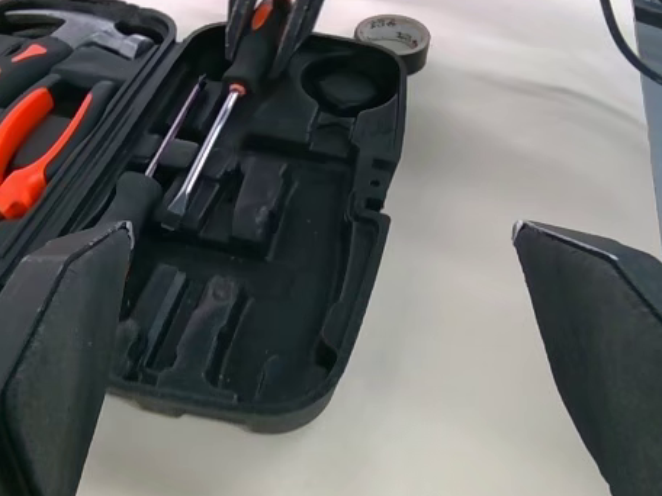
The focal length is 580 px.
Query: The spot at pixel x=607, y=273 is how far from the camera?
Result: 80 millimetres
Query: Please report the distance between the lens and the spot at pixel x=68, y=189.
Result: 265 millimetres
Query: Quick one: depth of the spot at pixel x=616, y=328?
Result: 78 millimetres
